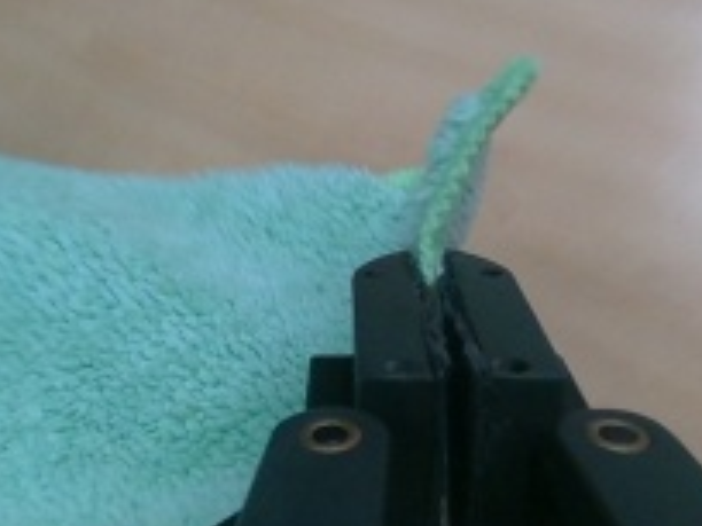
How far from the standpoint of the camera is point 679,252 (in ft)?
0.67

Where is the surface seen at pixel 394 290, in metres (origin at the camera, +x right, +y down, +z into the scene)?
(0.006, 0.004, 0.099)

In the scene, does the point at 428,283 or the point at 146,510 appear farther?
the point at 146,510

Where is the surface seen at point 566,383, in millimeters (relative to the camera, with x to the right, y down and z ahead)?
(22, 12, 77)

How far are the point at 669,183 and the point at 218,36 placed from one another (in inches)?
6.15

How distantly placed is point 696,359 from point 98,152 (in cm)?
17.7

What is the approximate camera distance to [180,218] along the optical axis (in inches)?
7.06

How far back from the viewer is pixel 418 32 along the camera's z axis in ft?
0.87

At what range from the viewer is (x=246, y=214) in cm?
18.0

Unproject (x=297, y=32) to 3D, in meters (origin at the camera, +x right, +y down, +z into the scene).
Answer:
(-0.019, -0.081, 0.263)

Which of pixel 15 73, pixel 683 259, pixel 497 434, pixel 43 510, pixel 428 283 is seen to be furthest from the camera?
pixel 15 73

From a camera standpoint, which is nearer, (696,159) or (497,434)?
(497,434)

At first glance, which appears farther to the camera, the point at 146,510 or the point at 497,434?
the point at 146,510

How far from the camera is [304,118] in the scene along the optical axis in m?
0.24

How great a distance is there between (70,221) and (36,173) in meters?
0.03

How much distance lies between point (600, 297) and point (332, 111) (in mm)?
101

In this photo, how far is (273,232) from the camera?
177 millimetres

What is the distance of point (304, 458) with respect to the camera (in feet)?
0.22

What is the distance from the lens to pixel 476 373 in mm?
78

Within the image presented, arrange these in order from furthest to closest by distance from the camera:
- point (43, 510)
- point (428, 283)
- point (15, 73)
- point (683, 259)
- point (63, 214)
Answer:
point (15, 73) → point (683, 259) → point (63, 214) → point (43, 510) → point (428, 283)

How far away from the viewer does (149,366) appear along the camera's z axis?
15.7 cm

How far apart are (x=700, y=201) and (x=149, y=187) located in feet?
0.51

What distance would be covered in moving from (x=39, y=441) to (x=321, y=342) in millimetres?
60
